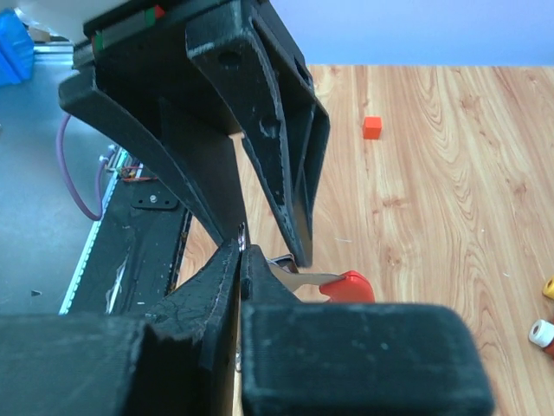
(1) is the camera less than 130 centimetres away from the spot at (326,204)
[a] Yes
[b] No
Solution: [a]
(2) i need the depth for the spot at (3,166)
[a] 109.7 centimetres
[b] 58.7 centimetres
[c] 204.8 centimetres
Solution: [b]
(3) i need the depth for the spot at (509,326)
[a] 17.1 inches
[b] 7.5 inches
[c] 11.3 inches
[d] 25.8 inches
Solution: [a]
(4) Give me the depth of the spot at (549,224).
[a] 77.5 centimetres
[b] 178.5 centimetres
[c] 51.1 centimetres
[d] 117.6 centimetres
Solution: [c]
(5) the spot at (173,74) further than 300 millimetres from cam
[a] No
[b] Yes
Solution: [a]
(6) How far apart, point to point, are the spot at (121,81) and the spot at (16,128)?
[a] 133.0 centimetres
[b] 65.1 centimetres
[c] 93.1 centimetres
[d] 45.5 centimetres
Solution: [b]
